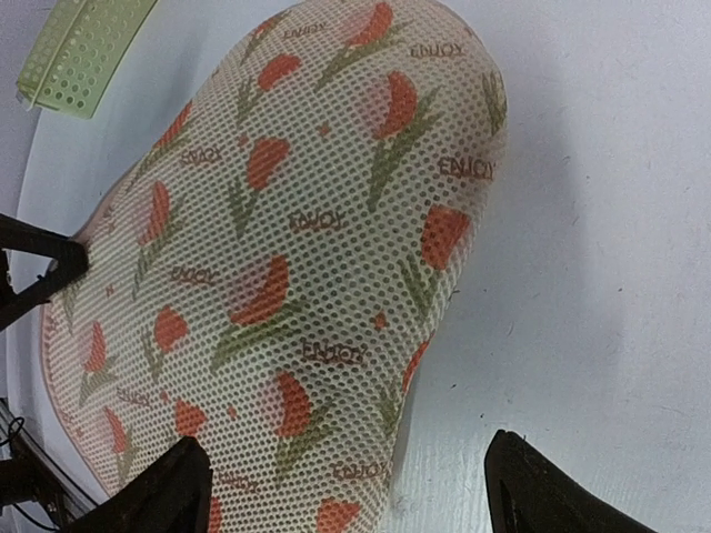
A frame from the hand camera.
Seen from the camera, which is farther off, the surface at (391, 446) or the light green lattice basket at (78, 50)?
The light green lattice basket at (78, 50) is further away.
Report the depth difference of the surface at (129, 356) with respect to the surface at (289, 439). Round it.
by 2 centimetres
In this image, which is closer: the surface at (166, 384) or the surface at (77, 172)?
The surface at (166, 384) is closer.
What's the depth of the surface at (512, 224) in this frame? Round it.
Depth: 16 centimetres.
